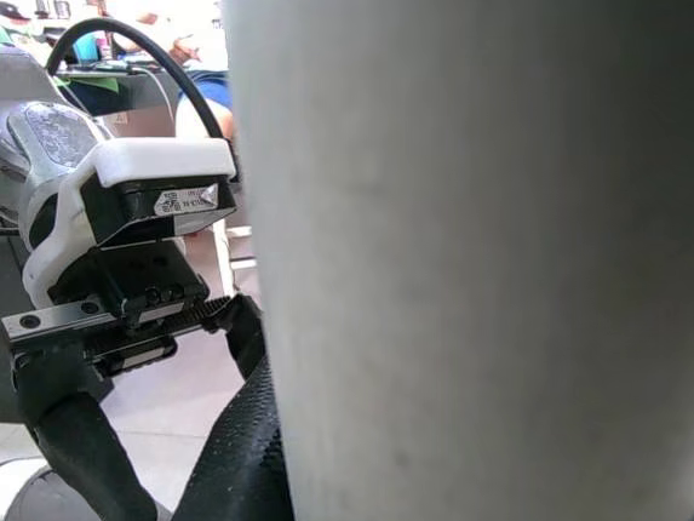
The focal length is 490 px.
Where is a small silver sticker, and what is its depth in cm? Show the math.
Position in the image: (184, 200)
Opposite edges: (154, 204), (217, 196)
Apparent size = √((217 − 154)² + (204 − 196)²) = 64 px
Real size ≈ 1.9 cm
Distance = focal length × real size ÷ apparent size = 490 × 1.9 ÷ 64 = 14.5 cm
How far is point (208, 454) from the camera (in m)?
0.065
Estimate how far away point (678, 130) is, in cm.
4.2
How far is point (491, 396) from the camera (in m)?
0.053
